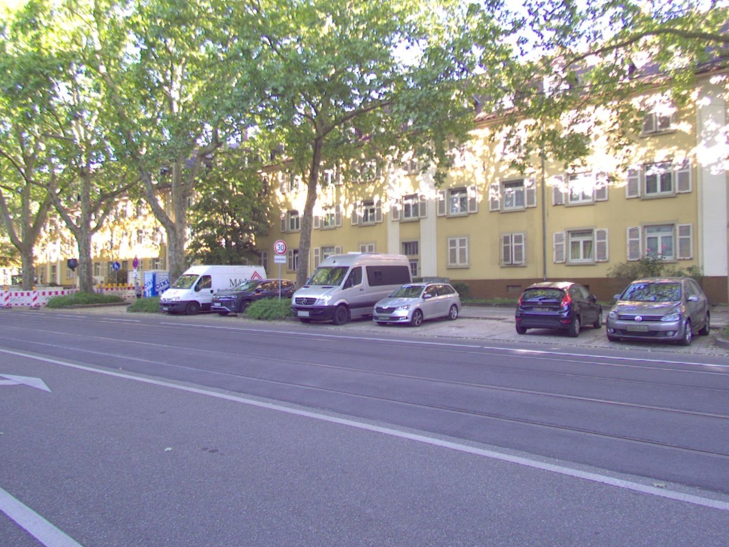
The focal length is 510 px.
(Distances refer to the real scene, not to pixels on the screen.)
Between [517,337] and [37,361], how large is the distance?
38.3 feet

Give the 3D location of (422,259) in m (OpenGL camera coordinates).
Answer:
(3.53, 0.82, -31.61)

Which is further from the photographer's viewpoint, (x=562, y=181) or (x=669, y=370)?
(x=562, y=181)

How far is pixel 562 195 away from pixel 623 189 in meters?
2.82

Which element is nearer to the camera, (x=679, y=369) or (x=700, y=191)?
(x=679, y=369)

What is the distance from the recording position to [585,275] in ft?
85.5

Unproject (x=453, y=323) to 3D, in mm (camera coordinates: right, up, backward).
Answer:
(3274, -1794, -19150)

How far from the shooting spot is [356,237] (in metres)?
34.9

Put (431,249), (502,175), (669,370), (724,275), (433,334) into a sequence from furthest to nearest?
(431,249)
(502,175)
(724,275)
(433,334)
(669,370)

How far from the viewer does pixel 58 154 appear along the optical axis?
31851mm

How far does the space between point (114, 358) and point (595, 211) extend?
76.1 ft

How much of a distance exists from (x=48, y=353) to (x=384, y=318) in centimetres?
990

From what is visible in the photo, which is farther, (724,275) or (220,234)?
(220,234)

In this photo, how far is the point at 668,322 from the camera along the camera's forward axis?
39.2ft

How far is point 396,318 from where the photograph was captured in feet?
56.3

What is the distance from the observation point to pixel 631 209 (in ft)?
81.4

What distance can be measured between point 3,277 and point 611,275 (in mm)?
81859

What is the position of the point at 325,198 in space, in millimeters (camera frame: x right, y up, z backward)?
(-2810, 5222, -36712)

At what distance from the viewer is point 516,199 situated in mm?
28517

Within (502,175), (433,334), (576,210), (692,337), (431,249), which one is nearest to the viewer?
(692,337)

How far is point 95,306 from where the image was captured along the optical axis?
1315 inches

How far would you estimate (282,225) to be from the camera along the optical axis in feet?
129

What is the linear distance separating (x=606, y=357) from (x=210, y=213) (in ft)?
103
